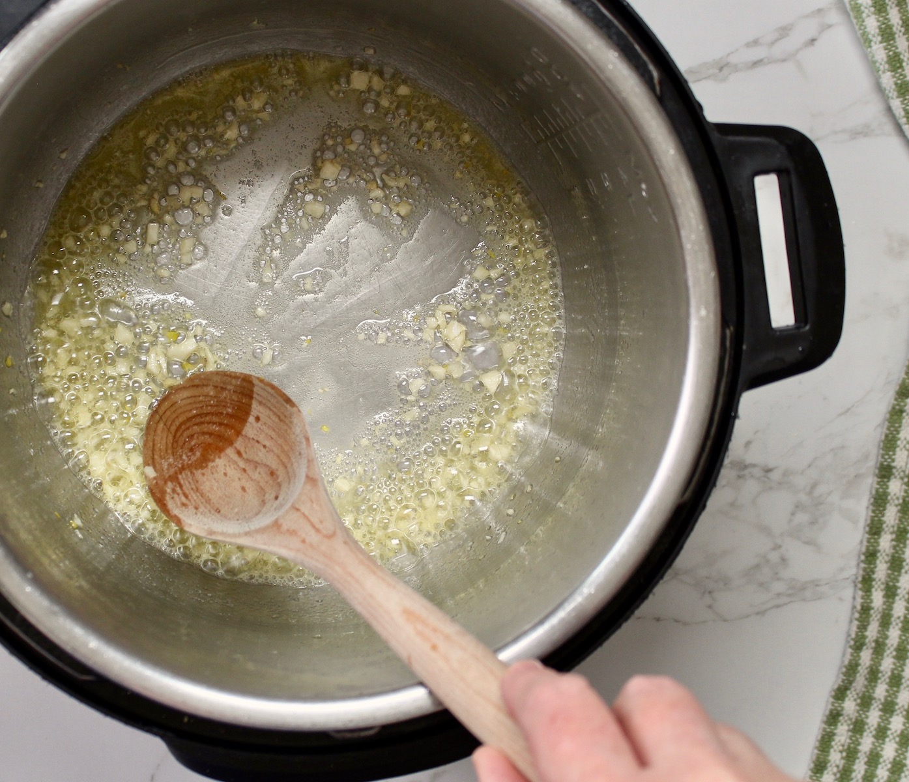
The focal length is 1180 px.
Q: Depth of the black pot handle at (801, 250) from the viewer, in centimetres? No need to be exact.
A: 43
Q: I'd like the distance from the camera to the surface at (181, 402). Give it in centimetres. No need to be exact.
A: 48
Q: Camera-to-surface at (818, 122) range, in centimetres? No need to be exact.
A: 53
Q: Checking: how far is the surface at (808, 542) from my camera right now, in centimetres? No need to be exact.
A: 53
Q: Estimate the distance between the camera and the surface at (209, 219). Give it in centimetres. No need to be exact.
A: 54
